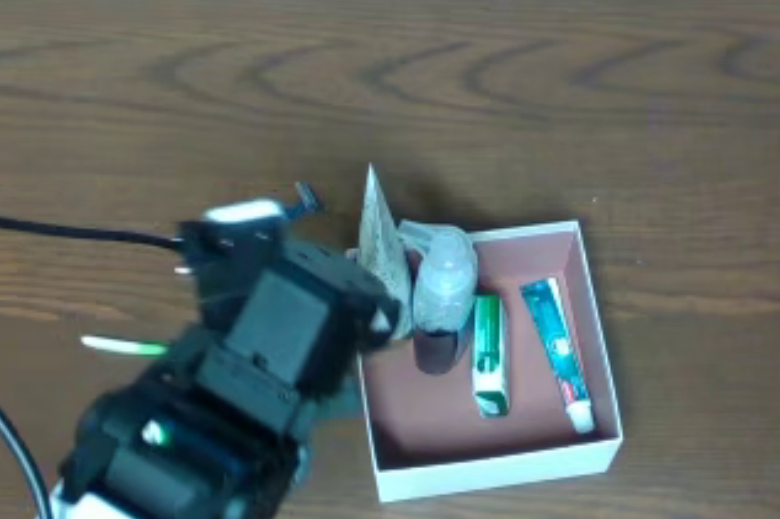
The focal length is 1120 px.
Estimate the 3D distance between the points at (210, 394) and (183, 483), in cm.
6.6
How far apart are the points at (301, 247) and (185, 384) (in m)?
0.14
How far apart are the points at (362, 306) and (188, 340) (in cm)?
15.2
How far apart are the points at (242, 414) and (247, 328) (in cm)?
4.0
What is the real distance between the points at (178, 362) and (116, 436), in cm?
16.6
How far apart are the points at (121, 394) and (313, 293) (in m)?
0.10
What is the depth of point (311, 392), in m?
0.53
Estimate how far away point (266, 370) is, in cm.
51.0
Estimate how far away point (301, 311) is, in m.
0.50
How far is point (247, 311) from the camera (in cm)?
50.8
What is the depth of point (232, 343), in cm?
51.3
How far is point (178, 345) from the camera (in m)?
0.63
